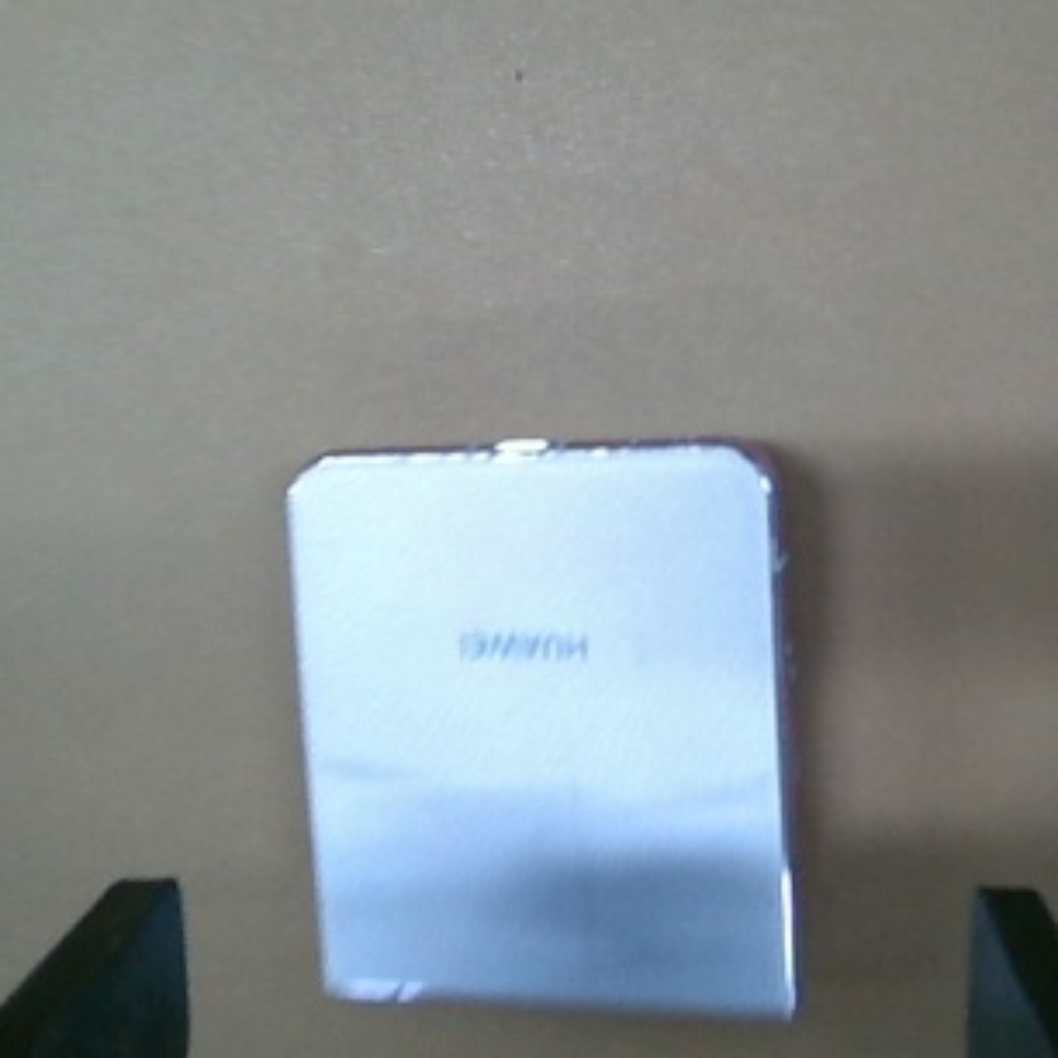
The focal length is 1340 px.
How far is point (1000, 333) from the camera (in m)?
0.199
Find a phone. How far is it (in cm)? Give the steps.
Location: (537, 620)
Edges: (531, 439), (555, 1002)
Span in pixels = sqrt((555 - 531)^2 + (1002 - 439)^2) = 564 px
Actual span: about 8.4 cm
Distance = focal length * actual span / span in pixels = 1340 * 8.4 / 564 = 20.0 cm
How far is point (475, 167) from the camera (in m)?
0.211
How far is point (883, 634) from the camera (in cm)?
20.4
